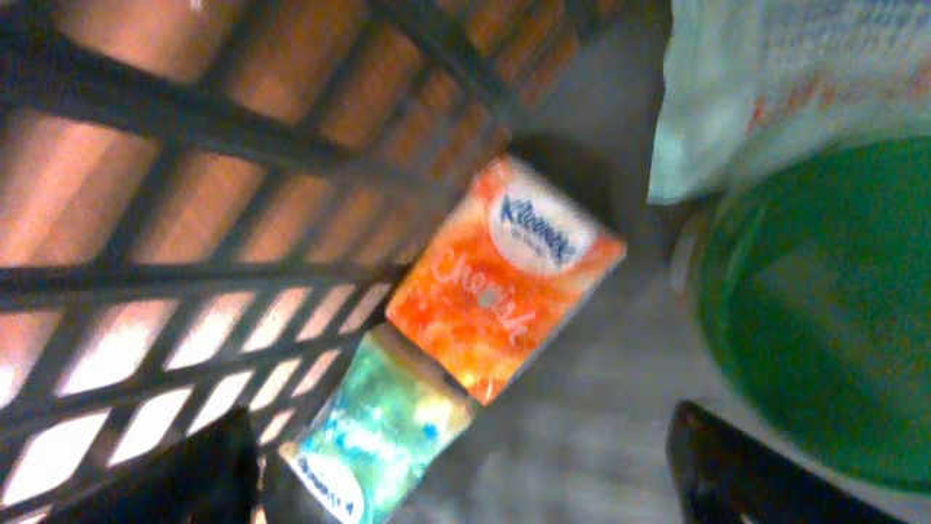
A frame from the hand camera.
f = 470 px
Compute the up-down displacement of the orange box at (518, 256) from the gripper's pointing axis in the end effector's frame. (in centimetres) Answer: 0.2 centimeters up
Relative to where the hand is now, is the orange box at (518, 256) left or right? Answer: Right
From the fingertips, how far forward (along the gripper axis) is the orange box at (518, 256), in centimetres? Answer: Around 7.7 centimeters
